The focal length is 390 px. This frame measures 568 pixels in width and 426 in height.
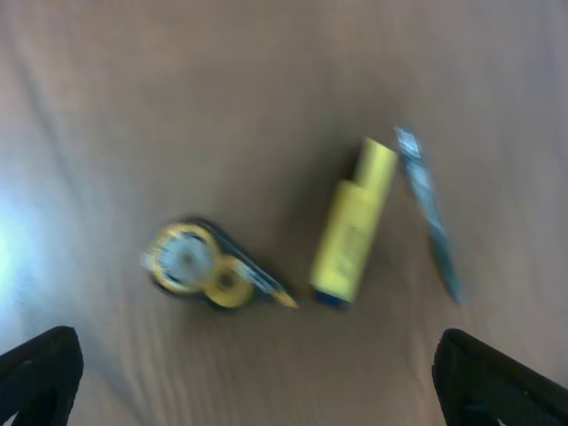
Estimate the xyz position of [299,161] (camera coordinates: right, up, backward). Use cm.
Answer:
(1.0, 3.5, -26.2)

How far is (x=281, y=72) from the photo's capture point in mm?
258

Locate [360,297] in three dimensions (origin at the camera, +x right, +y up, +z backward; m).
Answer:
(0.054, -0.060, -0.279)

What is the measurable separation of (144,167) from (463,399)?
0.194 metres

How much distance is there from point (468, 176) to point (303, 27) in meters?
0.176

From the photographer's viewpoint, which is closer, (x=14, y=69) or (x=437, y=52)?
(x=14, y=69)

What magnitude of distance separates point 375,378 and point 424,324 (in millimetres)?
56

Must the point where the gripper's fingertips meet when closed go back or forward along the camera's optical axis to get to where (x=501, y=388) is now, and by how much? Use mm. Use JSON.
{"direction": "back", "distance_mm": 21}

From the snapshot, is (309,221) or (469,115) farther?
(469,115)

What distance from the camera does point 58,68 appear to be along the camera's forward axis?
0.671ft

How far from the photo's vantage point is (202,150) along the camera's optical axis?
0.236m

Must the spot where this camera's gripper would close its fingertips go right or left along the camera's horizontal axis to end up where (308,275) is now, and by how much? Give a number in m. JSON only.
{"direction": "right", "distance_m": 0.024}

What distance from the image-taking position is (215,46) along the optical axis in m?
0.241

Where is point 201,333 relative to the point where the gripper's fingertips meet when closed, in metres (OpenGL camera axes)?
(-0.043, -0.040, -0.139)

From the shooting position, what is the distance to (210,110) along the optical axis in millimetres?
239

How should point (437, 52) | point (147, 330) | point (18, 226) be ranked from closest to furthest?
1. point (18, 226)
2. point (147, 330)
3. point (437, 52)

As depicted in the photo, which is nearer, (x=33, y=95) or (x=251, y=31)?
(x=33, y=95)

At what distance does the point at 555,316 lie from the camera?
36.0cm

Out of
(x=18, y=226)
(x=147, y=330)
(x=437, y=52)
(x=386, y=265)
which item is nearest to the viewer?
(x=18, y=226)

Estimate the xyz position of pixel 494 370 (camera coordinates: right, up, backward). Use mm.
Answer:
(40, -30, -76)

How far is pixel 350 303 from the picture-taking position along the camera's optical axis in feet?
0.905

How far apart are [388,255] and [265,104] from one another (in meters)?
0.140

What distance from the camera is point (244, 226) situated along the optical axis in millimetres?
246

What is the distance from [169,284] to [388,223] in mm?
163

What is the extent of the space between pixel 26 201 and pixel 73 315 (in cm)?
6.8

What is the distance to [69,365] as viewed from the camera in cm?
8.7

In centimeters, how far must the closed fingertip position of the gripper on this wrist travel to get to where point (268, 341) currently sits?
16.4
